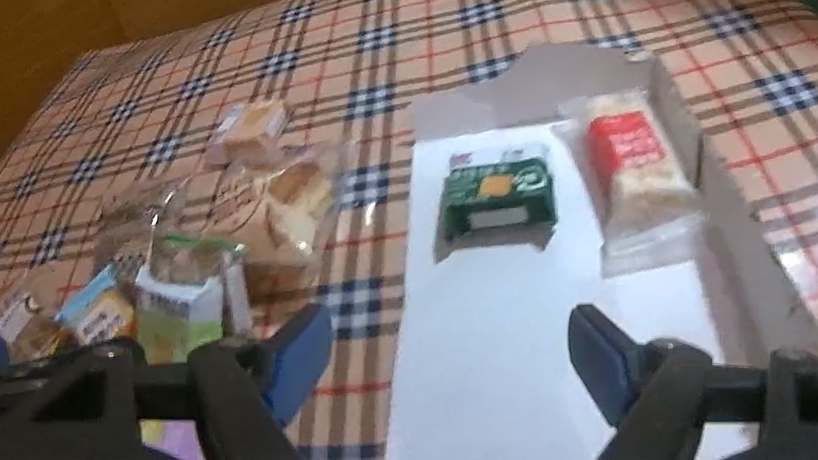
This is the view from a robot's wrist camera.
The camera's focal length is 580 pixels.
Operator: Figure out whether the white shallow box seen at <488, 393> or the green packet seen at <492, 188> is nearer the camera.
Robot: the white shallow box
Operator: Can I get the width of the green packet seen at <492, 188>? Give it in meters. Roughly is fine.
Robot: approx. 0.06 m
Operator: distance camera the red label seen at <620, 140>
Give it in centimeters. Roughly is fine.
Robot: approx. 31 cm
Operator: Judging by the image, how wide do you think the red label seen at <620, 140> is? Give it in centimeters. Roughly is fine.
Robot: approx. 4 cm
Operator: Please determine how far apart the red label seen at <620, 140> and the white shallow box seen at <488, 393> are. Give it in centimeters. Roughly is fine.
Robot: approx. 15 cm
